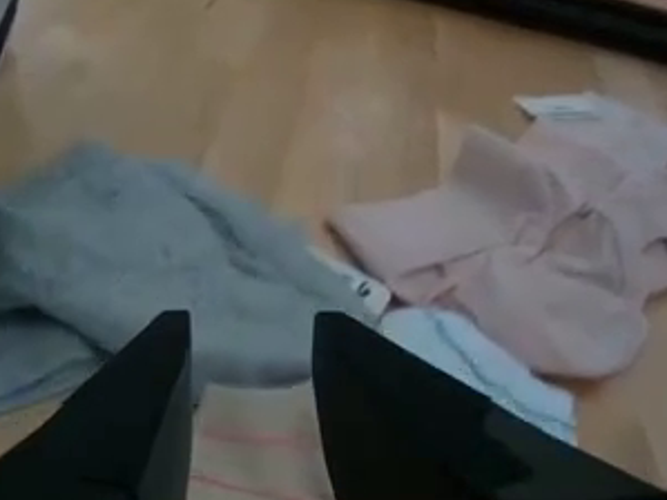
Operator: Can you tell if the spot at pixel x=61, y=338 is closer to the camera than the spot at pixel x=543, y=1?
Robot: yep
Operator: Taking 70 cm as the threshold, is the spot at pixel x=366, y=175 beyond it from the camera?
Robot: nope
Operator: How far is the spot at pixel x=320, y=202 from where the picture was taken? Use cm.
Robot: 37.9 cm
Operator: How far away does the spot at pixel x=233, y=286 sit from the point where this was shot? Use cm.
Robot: 28.6 cm
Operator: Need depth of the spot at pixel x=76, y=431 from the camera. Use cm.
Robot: 6.6 cm
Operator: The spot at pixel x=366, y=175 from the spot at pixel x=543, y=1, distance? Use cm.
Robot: 32.3 cm
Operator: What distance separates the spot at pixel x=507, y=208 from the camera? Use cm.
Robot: 41.4 cm
